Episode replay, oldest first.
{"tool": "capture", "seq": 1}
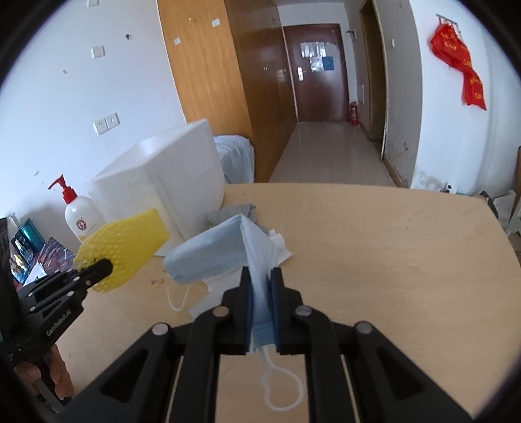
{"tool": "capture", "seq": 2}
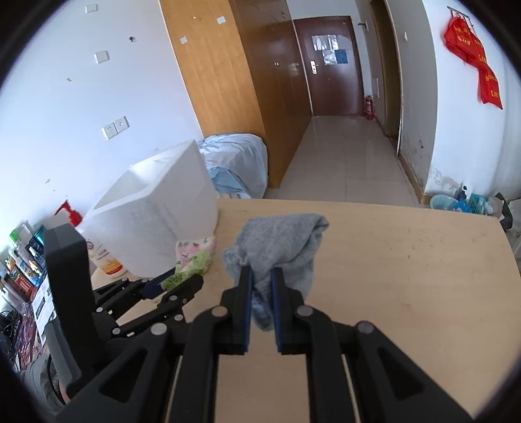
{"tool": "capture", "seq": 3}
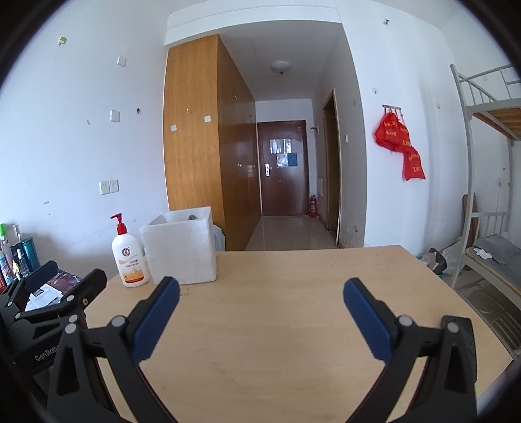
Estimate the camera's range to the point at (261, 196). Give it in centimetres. 416.6 cm
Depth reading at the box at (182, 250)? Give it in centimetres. 43.1 cm
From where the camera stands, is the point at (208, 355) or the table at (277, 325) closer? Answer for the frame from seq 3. The point at (208, 355)
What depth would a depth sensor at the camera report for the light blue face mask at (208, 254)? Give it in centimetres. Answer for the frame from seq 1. 14.6 cm
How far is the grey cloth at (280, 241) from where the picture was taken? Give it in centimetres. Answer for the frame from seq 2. 12.8 cm
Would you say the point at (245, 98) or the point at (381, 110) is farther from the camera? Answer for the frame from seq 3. The point at (245, 98)
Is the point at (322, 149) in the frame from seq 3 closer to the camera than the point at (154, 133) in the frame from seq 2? Nope
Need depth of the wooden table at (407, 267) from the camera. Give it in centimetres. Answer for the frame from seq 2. 21.7 cm
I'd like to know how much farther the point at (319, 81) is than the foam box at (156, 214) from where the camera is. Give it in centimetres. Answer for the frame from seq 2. 255.6 cm
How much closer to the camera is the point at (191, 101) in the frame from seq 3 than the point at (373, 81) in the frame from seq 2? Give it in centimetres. 72.7 cm
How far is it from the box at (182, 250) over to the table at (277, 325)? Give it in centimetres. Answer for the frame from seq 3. 26.5 cm
